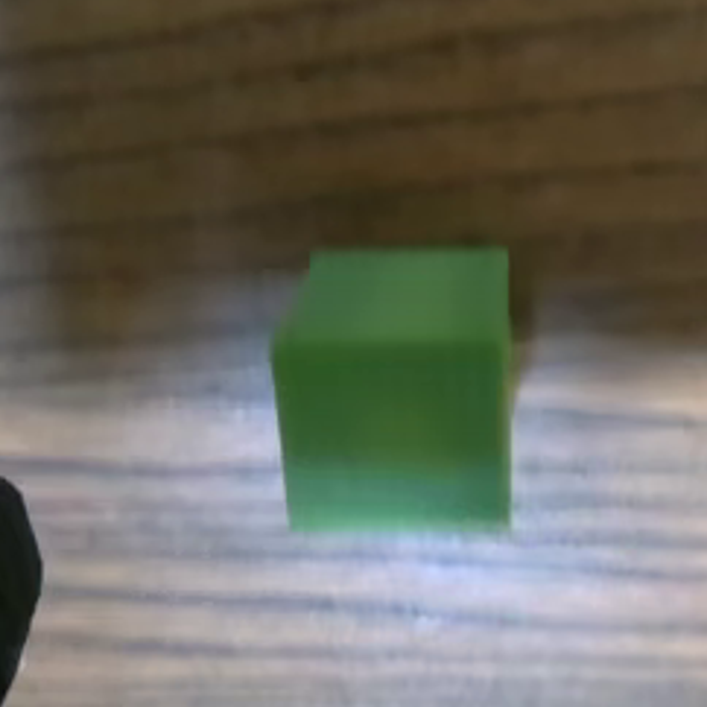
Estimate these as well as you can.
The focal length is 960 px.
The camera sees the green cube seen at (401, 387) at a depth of 10.7 centimetres.
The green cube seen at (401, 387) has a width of 2.7 centimetres.
